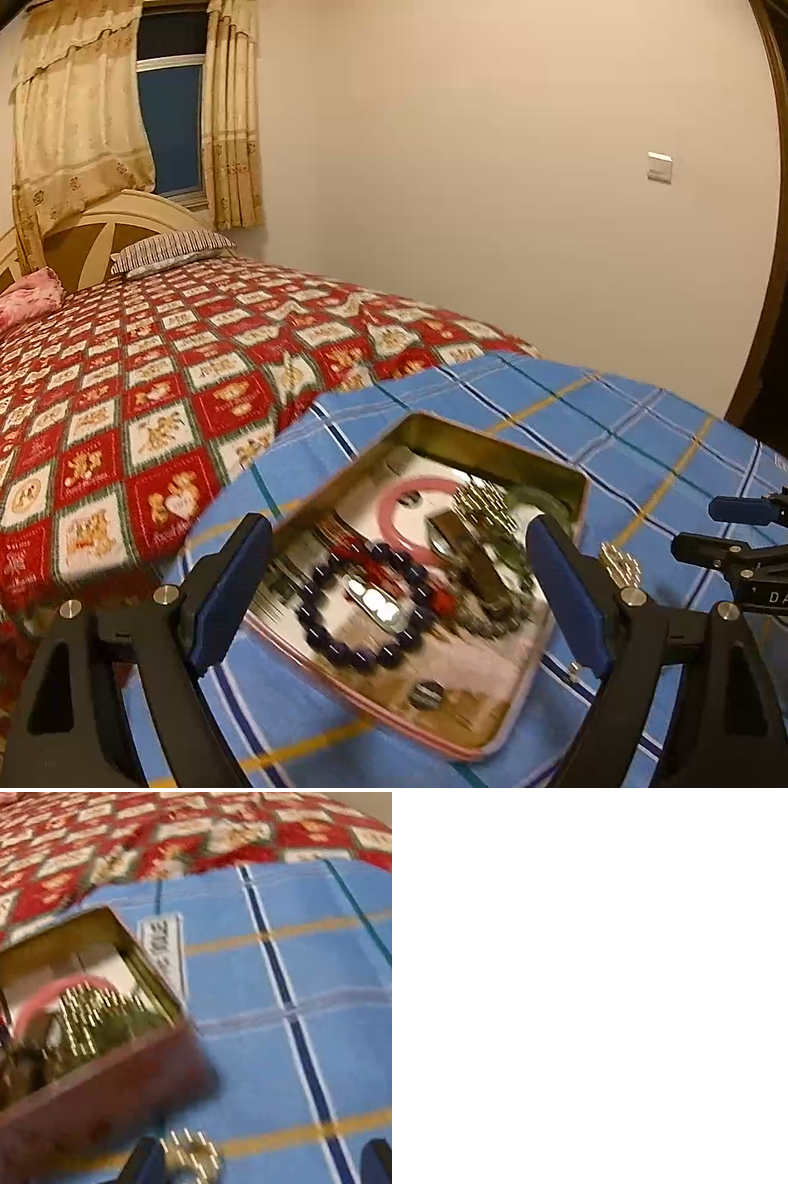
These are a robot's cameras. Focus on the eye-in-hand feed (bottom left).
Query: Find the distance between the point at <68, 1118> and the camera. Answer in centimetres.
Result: 16.8 cm.
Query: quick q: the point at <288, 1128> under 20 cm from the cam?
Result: Yes.
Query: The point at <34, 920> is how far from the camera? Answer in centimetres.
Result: About 42.0 cm from the camera.
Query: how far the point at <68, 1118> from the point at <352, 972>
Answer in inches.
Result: Around 7.3 in, point to point.
